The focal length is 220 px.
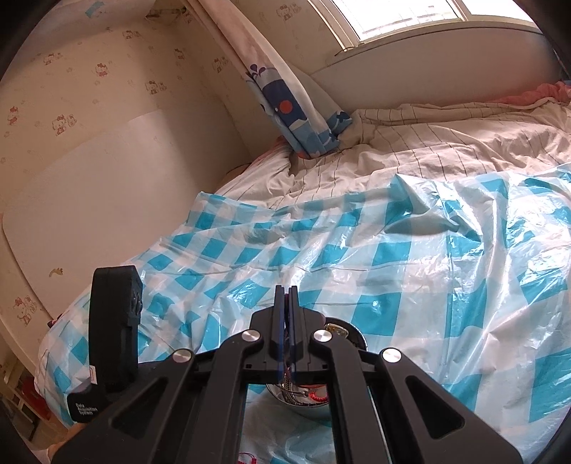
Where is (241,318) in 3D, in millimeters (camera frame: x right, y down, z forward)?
(-69, 121, 315)

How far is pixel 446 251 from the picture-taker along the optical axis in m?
0.23

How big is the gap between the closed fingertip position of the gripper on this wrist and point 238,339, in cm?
5.6

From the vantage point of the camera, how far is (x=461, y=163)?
34.7cm

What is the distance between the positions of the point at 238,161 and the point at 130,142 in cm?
61.4

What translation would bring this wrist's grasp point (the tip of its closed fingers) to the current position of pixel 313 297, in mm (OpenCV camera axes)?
(36, 44, 169)

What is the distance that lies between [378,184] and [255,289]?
0.34 m

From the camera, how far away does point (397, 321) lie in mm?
204

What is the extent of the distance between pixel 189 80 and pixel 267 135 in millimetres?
604

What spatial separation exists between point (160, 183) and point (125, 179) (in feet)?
0.55

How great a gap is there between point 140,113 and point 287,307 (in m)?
1.12

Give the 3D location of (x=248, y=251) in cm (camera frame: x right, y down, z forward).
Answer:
(-9.3, 2.9, 52.3)

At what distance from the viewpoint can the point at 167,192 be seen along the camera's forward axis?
0.85m

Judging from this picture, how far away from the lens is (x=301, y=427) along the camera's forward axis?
0.496 feet

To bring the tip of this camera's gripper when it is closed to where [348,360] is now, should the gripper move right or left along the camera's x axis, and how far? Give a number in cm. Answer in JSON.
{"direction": "right", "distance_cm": 2.0}

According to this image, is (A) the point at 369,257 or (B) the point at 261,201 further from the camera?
(B) the point at 261,201

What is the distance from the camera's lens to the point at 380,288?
252 millimetres

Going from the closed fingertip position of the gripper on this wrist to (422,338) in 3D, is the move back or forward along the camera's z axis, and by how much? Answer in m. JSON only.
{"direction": "forward", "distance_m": 0.042}

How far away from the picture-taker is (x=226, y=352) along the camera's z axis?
69 mm

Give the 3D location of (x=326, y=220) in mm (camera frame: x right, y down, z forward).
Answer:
(87, -43, 483)

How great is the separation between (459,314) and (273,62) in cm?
98.7

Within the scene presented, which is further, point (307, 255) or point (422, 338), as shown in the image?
point (307, 255)

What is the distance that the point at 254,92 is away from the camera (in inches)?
30.10

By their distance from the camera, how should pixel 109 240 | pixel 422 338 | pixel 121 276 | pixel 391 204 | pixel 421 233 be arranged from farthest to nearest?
1. pixel 109 240
2. pixel 391 204
3. pixel 421 233
4. pixel 422 338
5. pixel 121 276

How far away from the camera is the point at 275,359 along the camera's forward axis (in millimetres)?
72

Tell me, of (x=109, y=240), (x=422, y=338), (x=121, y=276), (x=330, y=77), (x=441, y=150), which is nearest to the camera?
(x=121, y=276)

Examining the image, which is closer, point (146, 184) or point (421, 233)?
point (421, 233)
